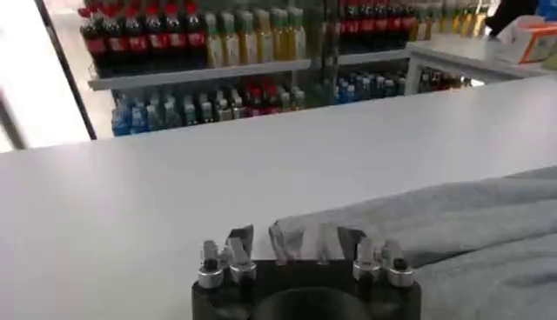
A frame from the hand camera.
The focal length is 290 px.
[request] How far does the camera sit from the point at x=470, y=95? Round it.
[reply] 61 centimeters
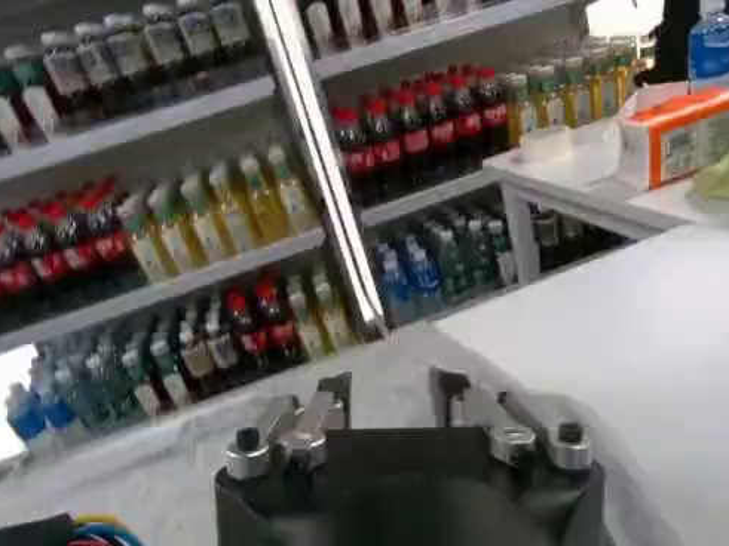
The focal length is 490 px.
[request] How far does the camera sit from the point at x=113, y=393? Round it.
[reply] 123 centimeters
